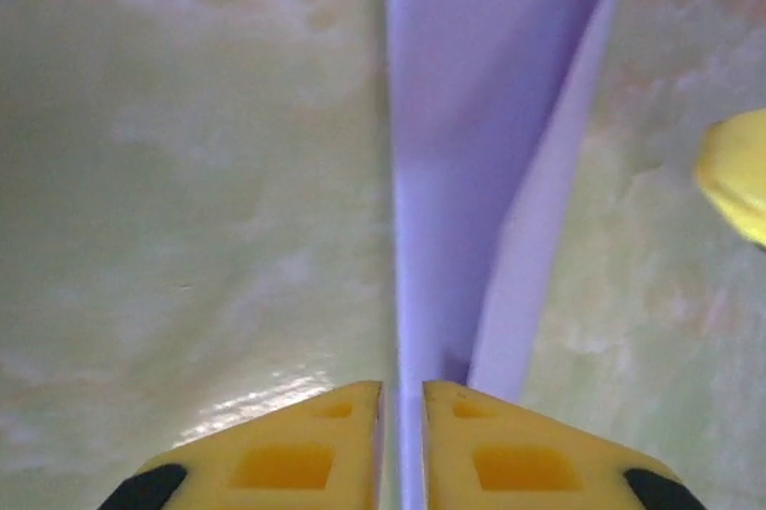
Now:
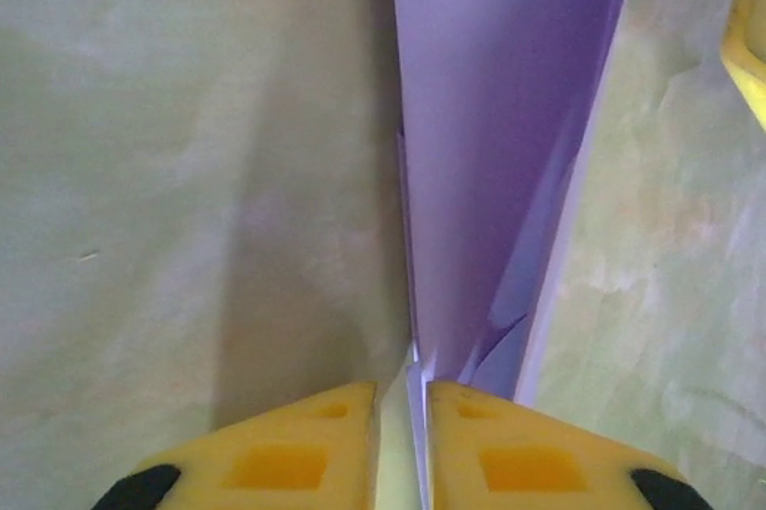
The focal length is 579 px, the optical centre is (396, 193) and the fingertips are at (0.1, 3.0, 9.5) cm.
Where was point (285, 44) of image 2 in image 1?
[321, 152]
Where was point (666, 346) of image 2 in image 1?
[643, 410]
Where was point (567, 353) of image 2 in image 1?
[543, 404]
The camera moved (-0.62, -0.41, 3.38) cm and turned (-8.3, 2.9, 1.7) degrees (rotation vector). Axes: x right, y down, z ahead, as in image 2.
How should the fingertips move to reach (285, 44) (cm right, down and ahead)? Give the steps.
In image 1: (321, 152)
Lens distortion: small
With the camera's turn undone = (321, 152) rotated by (8.3, -2.9, -1.7) degrees = (287, 68)
Parallax in y = 68 - 44 = 24 px
Pixels from centre = 68 - 193 = -125 px
Depth = (focal length * move down - pixels from centre * move ahead) / parallax = (579 * (-0.41) - (-125) * 3.38) / 24 = (-237.39 - (-422.5)) / 24 = 185.11 / 24 = 7.7 cm
Right of the camera = (x - centre x) * depth / focal length = (285 - 396) * 7.7 / 579 = -1.5 cm
Down from the camera = (y - centre y) * depth / focal length = (44 - 193) * 7.7 / 579 = -2.0 cm
Offset = (right, down, depth) - fingertips = (-1.5, -2.0, 7.7) - (0.1, 3.0, 9.5) = (-1.6, -5.0, -1.8) cm
Is that point where the fingertips would close? no
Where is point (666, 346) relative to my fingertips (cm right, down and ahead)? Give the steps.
In image 1: (643, 410)
Lens distortion: small
With the camera's turn undone = (643, 410) rotated by (8.3, -2.9, -1.7) degrees = (605, 309)
Parallax in x = 605 - 666 = -61 px
Pixels from centre = 605 - 396 = 209 px
Depth = (focal length * move right - pixels from centre * move ahead) / parallax = (579 * (-0.62) - 209 * 3.38) / (-61) = (-358.98 - 706.42) / (-61) = -1065.4 / (-61) = 17.5 cm
Right of the camera = (x - centre x) * depth / focal length = (666 - 396) * 17.5 / 579 = 8.2 cm
Down from the camera = (y - centre y) * depth / focal length = (346 - 193) * 17.5 / 579 = 4.6 cm
Offset = (right, down, depth) - fingertips = (8.2, 4.6, 17.5) - (0.1, 3.0, 9.5) = (8.1, 1.6, 8.0) cm
Is that point where the fingertips would close? no
